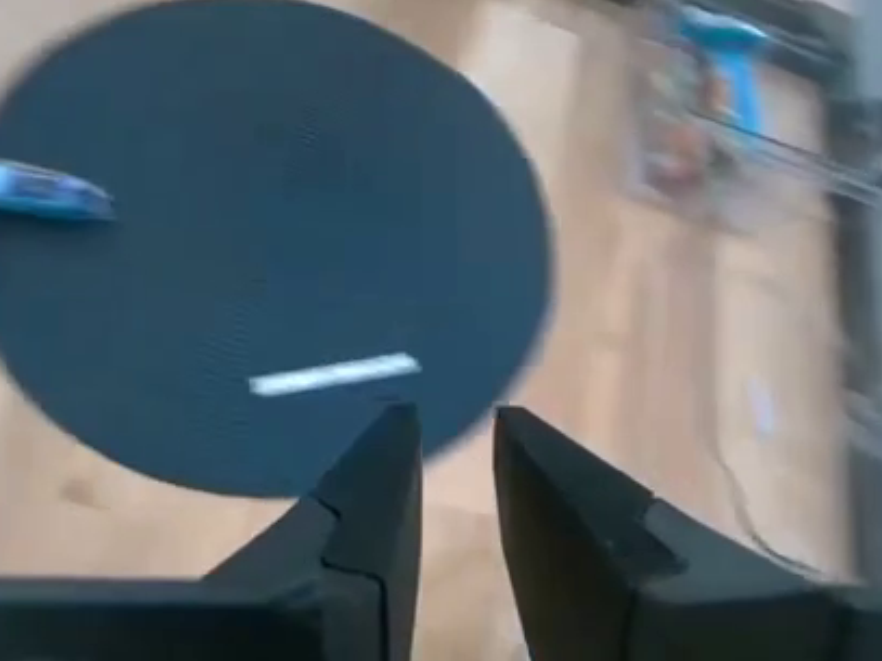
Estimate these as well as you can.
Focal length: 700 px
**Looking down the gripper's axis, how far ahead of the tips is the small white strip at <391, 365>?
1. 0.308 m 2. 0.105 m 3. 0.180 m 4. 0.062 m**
1

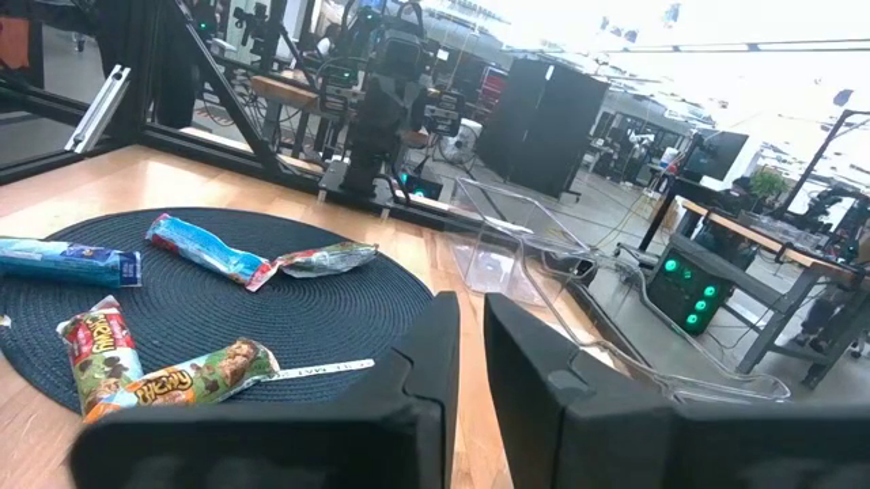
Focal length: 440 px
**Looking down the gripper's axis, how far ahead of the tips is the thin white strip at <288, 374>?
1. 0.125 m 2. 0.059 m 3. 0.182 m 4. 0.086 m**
3

